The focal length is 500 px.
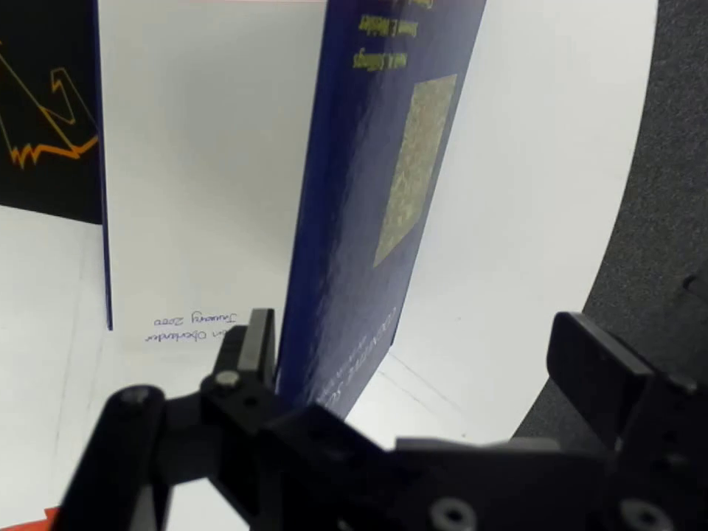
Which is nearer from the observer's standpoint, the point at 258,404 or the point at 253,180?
the point at 258,404

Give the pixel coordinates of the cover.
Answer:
[356, 222]

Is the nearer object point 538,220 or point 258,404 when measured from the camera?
point 258,404

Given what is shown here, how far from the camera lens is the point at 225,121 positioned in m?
0.236

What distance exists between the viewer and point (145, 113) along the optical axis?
0.727 ft

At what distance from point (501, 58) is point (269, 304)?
0.201 meters

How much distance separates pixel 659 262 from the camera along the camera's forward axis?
5.507ft

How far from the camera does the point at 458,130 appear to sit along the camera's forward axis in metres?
0.321

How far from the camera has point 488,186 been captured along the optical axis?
1.150ft

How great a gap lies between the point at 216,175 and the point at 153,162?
31mm

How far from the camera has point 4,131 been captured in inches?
9.15

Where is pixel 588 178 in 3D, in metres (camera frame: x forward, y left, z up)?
(0.377, -0.167, 0.063)

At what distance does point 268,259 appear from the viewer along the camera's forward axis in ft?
0.925

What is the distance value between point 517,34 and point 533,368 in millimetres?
285

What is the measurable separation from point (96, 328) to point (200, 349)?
70mm

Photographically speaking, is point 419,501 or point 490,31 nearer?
point 419,501

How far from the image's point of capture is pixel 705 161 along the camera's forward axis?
60.15 inches

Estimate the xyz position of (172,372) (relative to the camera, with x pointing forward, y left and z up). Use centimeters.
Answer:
(32.1, 11.9, -7.0)
